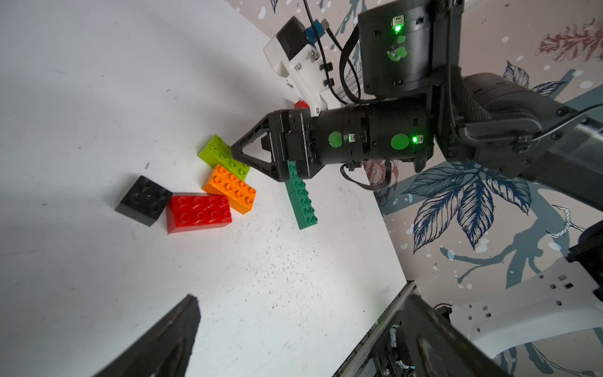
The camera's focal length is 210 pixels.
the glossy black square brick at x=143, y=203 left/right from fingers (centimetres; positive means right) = -14.2
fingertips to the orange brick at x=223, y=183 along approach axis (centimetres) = 17.4
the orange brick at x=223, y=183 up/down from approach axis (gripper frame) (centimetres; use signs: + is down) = 3.1
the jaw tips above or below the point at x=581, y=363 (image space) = above
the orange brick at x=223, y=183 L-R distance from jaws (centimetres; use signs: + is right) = -9.6
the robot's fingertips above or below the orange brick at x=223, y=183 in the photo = below
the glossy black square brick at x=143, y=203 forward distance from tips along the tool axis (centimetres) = 10.1
